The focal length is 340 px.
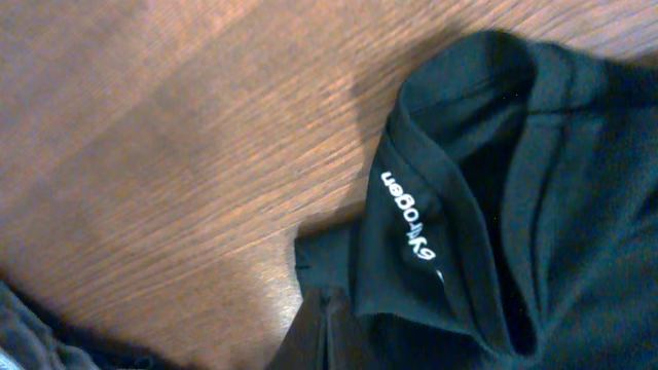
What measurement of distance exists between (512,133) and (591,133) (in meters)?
0.027

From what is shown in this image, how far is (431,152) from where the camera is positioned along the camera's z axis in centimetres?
14.2

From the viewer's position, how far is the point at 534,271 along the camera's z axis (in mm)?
137

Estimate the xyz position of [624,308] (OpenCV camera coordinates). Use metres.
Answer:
(0.135, 0.056, 0.151)

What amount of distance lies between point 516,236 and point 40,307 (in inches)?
13.00

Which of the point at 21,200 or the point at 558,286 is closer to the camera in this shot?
the point at 558,286

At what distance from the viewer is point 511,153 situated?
14.1 cm

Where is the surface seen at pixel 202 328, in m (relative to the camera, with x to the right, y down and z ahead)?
(-0.085, 0.095, 0.220)

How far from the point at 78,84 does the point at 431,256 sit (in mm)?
224

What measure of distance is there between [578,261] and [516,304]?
0.030 m

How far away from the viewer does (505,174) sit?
142 millimetres

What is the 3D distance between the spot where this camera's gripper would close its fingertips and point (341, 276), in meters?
0.086

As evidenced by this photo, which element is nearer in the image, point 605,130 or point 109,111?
point 605,130

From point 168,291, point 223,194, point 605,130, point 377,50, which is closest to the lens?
point 605,130

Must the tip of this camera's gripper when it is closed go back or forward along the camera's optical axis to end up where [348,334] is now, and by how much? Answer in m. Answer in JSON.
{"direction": "back", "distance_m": 0.029}

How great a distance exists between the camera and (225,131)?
182 mm

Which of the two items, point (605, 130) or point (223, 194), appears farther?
point (223, 194)

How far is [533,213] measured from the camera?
0.138 m

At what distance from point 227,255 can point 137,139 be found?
0.088m

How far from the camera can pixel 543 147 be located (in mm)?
135

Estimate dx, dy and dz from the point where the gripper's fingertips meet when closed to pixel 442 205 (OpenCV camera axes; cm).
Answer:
(5.2, -2.5, 5.8)

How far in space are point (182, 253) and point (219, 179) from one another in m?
0.058

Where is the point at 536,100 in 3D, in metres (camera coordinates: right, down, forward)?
(0.082, -0.034, 0.132)

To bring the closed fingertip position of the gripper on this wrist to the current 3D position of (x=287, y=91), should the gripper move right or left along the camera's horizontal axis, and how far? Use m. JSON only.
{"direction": "left", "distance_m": 0.021}

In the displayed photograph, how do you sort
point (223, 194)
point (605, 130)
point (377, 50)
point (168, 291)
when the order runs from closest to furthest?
point (605, 130)
point (377, 50)
point (223, 194)
point (168, 291)

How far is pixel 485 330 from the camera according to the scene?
0.142 metres

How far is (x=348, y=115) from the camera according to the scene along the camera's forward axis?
0.539 feet
